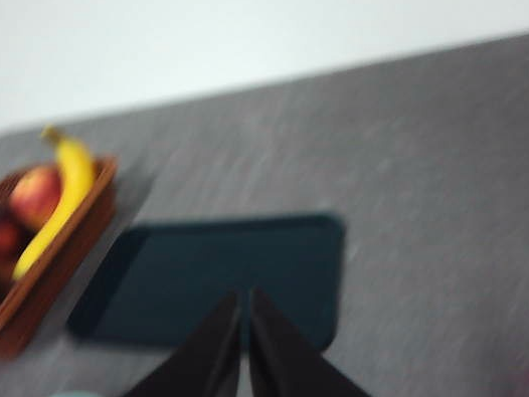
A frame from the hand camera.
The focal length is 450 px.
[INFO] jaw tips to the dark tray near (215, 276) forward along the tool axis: 28 centimetres
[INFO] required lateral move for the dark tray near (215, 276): Left
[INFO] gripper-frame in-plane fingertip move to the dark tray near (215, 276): Left 3 centimetres, down 16 centimetres
